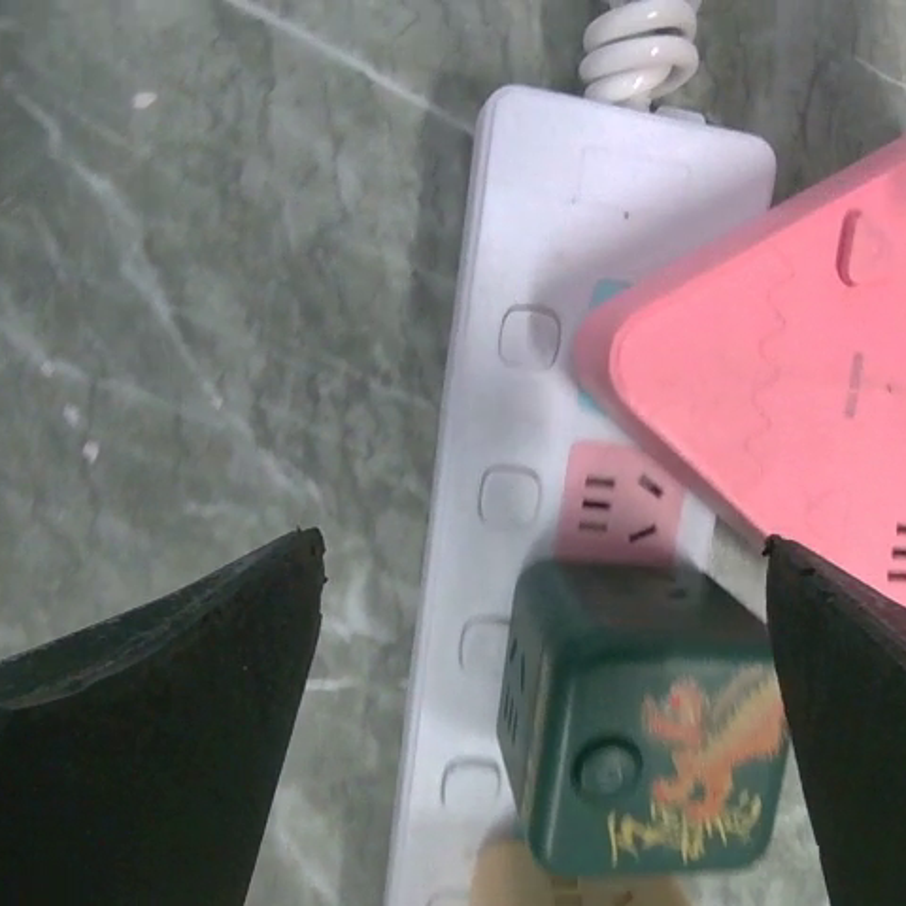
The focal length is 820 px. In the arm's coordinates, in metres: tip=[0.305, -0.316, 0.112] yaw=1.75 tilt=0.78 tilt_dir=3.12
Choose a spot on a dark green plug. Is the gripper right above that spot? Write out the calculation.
Dark green plug: pixel (640, 706)
Spot straight below the gripper: (503, 490)
Error right in the picture ~ 0.023 m
Error up in the picture ~ -0.037 m
Picture right, in the arm's axes = (cos(yaw), sin(yaw)) = (cos(1.75), sin(1.75)) = (-0.178, 0.984)
Picture up, in the arm's axes = (-sin(yaw), cos(yaw)) = (-0.984, -0.178)
Move = error right * picture right + error up * picture up = 0.023 * (-0.178, 0.984) + (-0.037) * (-0.984, -0.178) = (0.032, 0.029) m
Goal = tip + move = (0.305, -0.316) + (0.032, 0.029) = (0.337, -0.287) m
Length of the move = sqrt(0.032**2 + 0.029**2) = 0.043 m
Lined up (within 0.02 m)? 0.043 >= 0.02, so no
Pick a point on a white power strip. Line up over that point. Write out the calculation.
White power strip: pixel (614, 187)
Spot straight below the gripper: (503, 490)
Error right in the picture ~ 0.028 m
Error up in the picture ~ 0.077 m
Picture right, in the arm's axes = (cos(yaw), sin(yaw)) = (cos(1.75), sin(1.75)) = (-0.178, 0.984)
Picture up, in the arm's axes = (-sin(yaw), cos(yaw)) = (-0.984, -0.178)
Move = error right * picture right + error up * picture up = 0.028 * (-0.178, 0.984) + 0.077 * (-0.984, -0.178) = (-0.081, 0.014) m
Goal = tip + move = (0.305, -0.316) + (-0.081, 0.014) = (0.224, -0.302) m
Length of the move = sqrt((-0.081)**2 + 0.014**2) = 0.082 m
Lined up before the move (within 0.02 m)? 0.082 >= 0.02, so no
